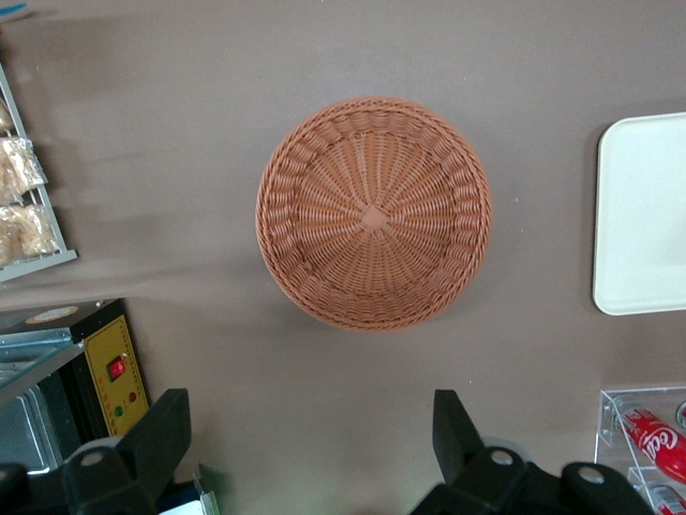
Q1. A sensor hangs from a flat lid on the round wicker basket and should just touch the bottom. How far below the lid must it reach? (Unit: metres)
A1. about 0.044 m

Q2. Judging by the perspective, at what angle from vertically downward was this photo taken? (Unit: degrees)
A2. about 13 deg

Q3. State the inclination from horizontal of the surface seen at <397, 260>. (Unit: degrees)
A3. about 2 deg

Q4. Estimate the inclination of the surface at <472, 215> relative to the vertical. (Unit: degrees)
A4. about 33 deg

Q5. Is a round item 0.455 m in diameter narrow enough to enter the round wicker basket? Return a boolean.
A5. false

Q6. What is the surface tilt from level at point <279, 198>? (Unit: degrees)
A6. about 54 deg

